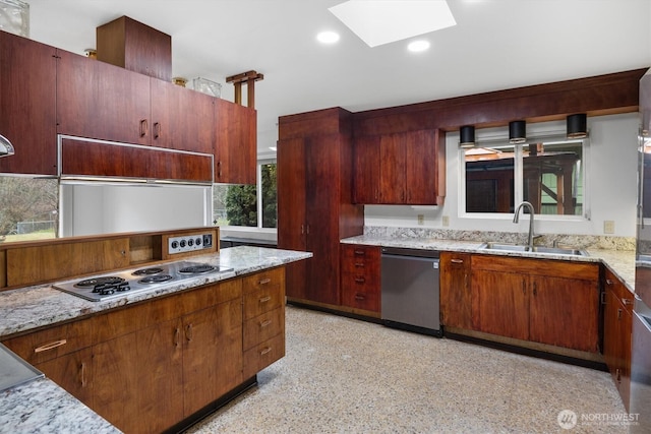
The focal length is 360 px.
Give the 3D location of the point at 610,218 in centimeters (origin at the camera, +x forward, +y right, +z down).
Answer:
(324, 260, 1)

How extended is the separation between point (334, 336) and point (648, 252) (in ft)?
8.67

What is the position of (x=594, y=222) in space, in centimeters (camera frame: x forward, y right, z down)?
(331, 251, 5)

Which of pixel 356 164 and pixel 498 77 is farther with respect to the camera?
pixel 356 164

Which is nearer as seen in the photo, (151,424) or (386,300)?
(151,424)

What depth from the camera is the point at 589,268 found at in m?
2.80

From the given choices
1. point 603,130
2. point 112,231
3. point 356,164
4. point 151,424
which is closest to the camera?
point 151,424

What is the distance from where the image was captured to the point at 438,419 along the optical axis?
2182 millimetres

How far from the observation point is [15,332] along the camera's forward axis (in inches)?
51.1

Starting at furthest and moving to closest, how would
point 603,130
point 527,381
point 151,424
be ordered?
point 603,130
point 527,381
point 151,424

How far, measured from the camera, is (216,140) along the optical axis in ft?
8.86

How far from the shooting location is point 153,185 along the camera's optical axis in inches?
93.7

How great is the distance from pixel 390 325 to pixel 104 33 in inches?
136

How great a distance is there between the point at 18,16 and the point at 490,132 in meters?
3.87

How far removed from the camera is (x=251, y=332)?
239cm

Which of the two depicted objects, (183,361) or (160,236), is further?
(160,236)

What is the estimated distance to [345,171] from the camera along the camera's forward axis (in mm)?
4164

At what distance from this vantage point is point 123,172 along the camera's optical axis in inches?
84.4

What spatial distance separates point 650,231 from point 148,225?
267 centimetres

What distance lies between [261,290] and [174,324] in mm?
683

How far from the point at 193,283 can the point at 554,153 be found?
357 cm

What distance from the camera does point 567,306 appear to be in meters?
2.90

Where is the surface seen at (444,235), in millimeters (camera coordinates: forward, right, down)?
(4066, 1354, 209)
